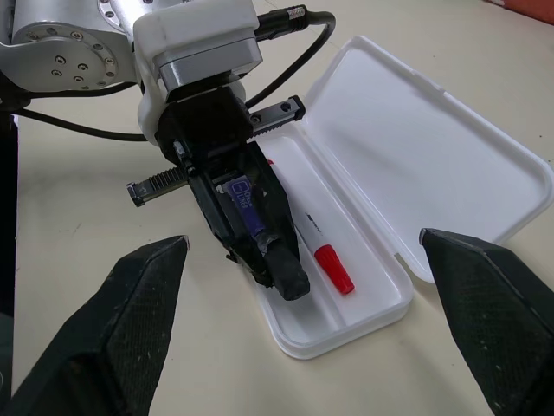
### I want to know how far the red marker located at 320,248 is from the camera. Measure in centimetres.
About 23.2 cm.

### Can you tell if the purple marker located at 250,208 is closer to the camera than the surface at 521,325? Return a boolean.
False

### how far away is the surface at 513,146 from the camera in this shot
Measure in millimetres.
About 193 mm.

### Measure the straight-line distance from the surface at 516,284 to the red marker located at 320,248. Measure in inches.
About 6.6 in.

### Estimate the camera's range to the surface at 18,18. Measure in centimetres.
About 17.9 cm.

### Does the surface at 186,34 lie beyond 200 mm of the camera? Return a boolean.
False

